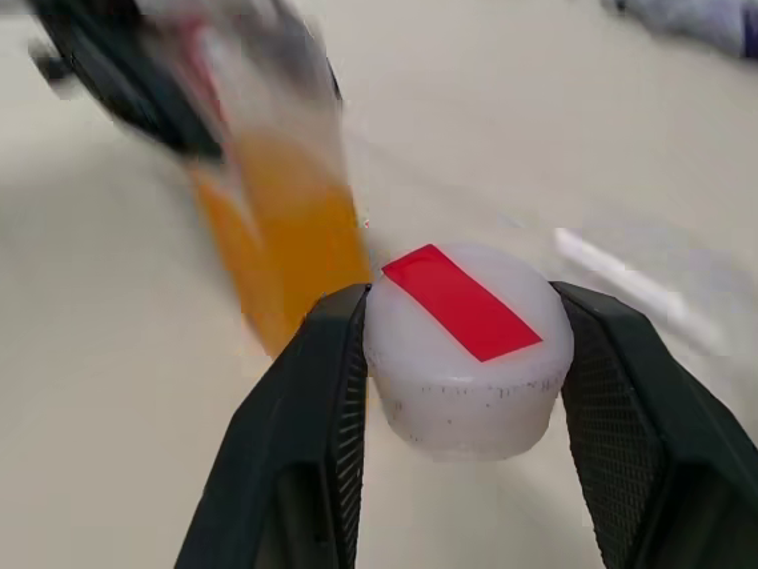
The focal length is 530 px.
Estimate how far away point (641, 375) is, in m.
0.067
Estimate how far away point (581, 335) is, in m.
0.084
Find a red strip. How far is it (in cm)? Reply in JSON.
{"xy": [458, 303], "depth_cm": 8.7}
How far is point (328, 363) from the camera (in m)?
0.070
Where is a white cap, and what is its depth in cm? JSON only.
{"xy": [468, 344], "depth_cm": 8.0}
